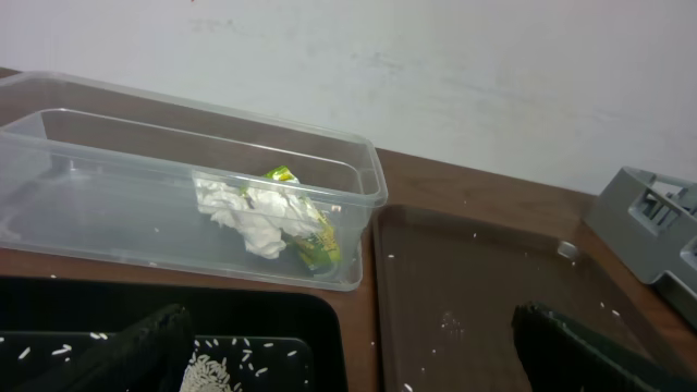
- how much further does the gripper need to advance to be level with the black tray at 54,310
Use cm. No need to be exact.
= 10
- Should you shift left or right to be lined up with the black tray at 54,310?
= left
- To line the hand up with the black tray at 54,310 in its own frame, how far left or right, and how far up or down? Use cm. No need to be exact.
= left 19, down 9
